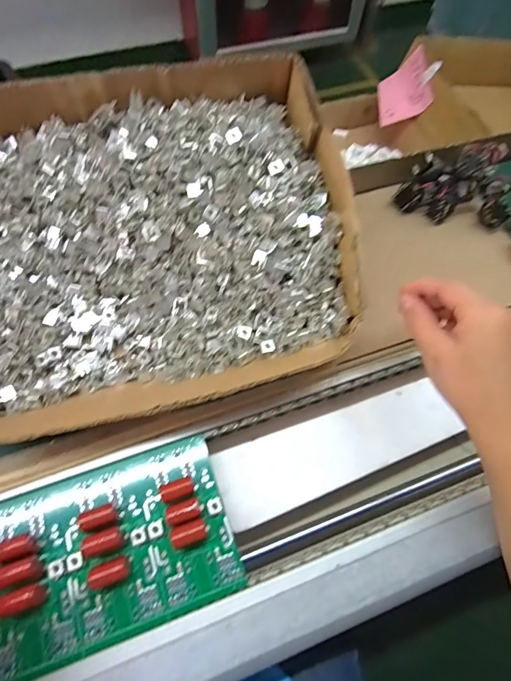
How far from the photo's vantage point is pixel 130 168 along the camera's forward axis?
1.121 feet

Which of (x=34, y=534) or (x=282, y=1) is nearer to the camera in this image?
(x=34, y=534)

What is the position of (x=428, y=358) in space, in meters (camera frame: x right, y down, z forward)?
(0.130, 0.014, 0.299)

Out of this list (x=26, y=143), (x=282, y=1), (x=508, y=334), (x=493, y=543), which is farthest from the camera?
(x=282, y=1)

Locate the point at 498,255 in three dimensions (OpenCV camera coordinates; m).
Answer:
(0.265, -0.092, 0.432)

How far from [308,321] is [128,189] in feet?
0.63

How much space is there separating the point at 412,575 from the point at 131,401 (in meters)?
0.25

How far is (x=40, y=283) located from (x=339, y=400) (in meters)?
0.30

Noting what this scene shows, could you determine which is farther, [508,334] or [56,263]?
[56,263]

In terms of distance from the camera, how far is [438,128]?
608mm

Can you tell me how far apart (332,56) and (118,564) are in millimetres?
2336

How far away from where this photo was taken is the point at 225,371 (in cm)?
33.5

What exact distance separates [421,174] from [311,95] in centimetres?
17.1

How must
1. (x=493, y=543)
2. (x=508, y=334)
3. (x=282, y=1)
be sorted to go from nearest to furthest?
1. (x=508, y=334)
2. (x=493, y=543)
3. (x=282, y=1)

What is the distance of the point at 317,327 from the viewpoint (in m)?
0.34

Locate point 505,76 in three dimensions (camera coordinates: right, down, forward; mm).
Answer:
(462, -487, 732)

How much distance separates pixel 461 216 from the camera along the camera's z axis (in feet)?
1.52

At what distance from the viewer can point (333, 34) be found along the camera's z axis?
70.86 inches

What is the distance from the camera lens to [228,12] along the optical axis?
1.60m

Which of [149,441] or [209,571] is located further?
[149,441]

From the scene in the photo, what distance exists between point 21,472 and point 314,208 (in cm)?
33.5

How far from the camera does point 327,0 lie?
65.69 inches

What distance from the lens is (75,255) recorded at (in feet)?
1.12
